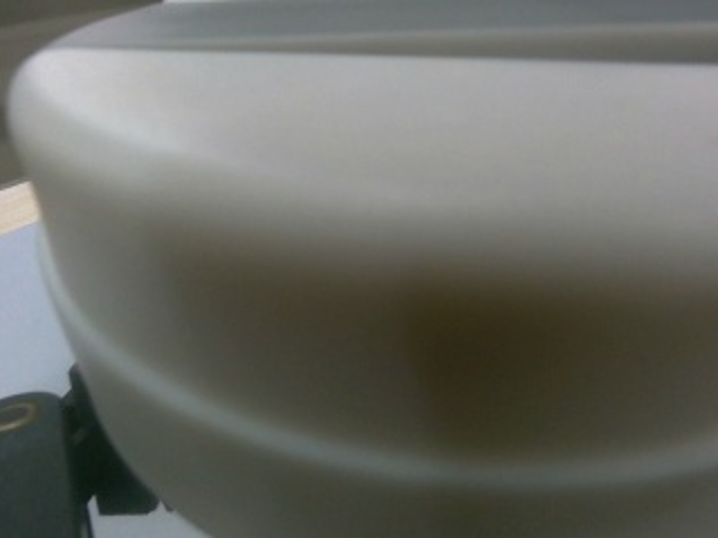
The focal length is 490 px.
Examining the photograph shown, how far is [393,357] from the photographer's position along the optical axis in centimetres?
6.2

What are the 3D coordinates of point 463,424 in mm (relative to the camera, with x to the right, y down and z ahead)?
(13, 19, 61)

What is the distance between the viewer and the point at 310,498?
0.061m

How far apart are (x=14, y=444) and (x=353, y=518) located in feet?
0.137

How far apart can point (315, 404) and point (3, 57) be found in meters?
1.377

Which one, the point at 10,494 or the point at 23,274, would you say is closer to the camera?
the point at 10,494

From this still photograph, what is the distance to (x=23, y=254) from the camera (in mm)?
215

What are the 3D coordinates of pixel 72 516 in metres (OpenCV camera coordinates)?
(-0.029, 0.025, 0.049)

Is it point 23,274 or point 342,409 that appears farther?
point 23,274

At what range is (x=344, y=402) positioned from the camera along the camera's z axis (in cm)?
6.2

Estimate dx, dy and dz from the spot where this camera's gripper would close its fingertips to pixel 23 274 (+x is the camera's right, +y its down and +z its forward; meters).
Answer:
(-0.150, -0.005, 0.090)

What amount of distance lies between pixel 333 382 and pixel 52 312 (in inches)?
6.64

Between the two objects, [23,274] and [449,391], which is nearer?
[449,391]

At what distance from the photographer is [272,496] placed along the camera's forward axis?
0.063 metres

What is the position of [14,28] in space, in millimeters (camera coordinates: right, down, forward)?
(-769, -539, 1068)

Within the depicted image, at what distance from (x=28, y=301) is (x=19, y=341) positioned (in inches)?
0.93

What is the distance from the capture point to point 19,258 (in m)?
0.213

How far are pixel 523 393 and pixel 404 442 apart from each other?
16 mm

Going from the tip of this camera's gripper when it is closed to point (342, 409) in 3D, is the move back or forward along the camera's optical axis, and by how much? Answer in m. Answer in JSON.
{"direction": "back", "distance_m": 0.052}

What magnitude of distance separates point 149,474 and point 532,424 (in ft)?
0.181

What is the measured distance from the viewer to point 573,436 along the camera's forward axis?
61mm

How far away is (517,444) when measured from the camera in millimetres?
61

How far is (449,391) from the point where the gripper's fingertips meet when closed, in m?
0.053

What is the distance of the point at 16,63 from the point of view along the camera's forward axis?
1.098 meters
